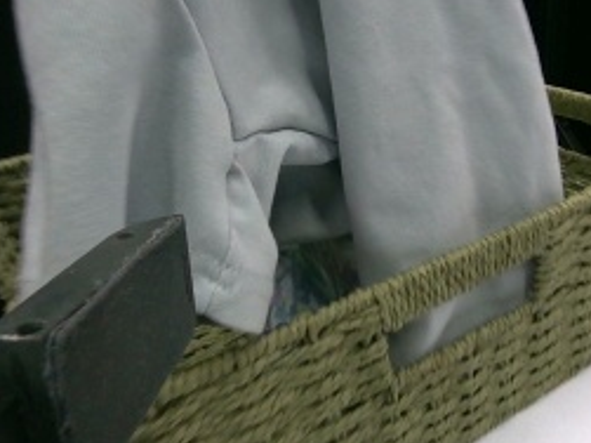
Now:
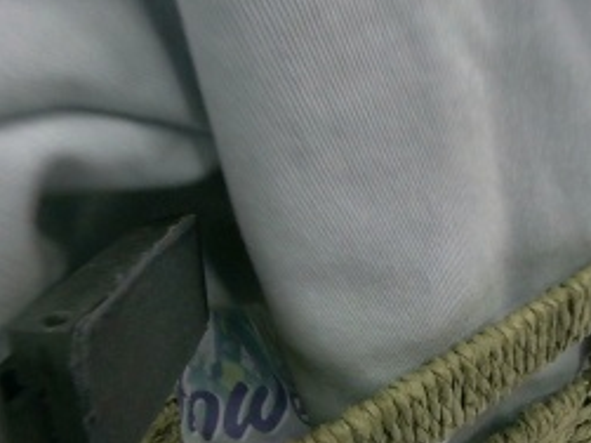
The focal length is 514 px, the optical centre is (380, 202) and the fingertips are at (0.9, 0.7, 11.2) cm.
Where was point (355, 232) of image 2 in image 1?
[398, 185]
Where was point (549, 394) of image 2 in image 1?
[507, 307]
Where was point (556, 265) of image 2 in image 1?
[502, 220]
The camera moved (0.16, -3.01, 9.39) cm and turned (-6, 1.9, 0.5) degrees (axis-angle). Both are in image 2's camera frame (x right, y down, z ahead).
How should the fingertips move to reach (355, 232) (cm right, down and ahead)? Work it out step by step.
Same point in image 1: (398, 185)
Lens distortion: small
Corrected for the turn = (398, 185) rotated by (6, -1.9, -0.5) degrees = (381, 131)
Parallax in y = 131 − 232 = -101 px
Pixels from centre = 131 − 202 = -71 px
Depth = (focal length × move down − pixels from centre × move ahead) ÷ parallax = (514 × (-3.01) − (-71) × 9.39) ÷ (-101) = (-1547.14 − (-666.69)) ÷ (-101) = -880.45 ÷ (-101) = 8.7 cm
Right of the camera = (x − centre x) × depth ÷ focal length = (355 − 380) × 8.7 ÷ 514 = -0.4 cm
Down from the camera = (y − centre y) × depth ÷ focal length = (232 − 202) × 8.7 ÷ 514 = 0.5 cm
From the fingertips = (right, down, depth) − fingertips = (-0.4, 0.5, 8.7) − (0.9, 0.7, 11.2) = (-1.3, -0.2, -2.5) cm
Between the fingers? yes
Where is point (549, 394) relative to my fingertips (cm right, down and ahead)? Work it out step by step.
Same point in image 1: (507, 307)
Lens distortion: small
Corrected for the turn = (507, 307) rotated by (6, -1.9, -0.5) degrees = (488, 250)
Parallax in y = 250 − 394 = -144 px
Pixels from centre = 250 − 202 = 48 px
Depth = (focal length × move down − pixels from centre × move ahead) ÷ parallax = (514 × (-3.01) − 48 × 9.39) ÷ (-144) = (-1547.14 − 450.72) ÷ (-144) = -1997.86 ÷ (-144) = 13.9 cm
Right of the camera = (x − centre x) × depth ÷ focal length = (549 − 380) × 13.9 ÷ 514 = 4.6 cm
Down from the camera = (y − centre y) × depth ÷ focal length = (394 − 202) × 13.9 ÷ 514 = 5.2 cm
From the fingertips = (right, down, depth) − fingertips = (4.6, 5.2, 13.9) − (0.9, 0.7, 11.2) = (3.7, 4.5, 2.7) cm
Between the fingers? no
